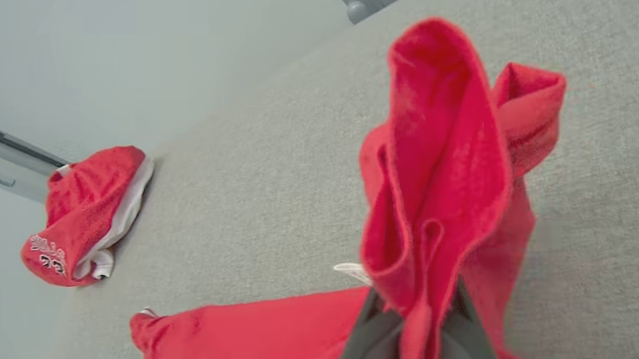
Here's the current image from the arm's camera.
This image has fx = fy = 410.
Query: Is it more than 260 millimeters from the camera to the point at column 334, row 68?
Result: yep
Query: Depth-wise, which is further back, the point at column 331, row 336 or the point at column 586, row 179?
Result: the point at column 331, row 336
Query: please estimate depth for the point at column 133, row 68
Result: about 992 millimeters
Query: How far does the point at column 586, row 179 sit from the point at column 331, row 336?
Result: about 169 millimeters
Query: Can you tell how far the point at column 567, row 157 is from the camera?
Result: about 200 millimeters
Query: Is the point at column 550, row 271 out past 110 millimeters from the camera?
Result: yep
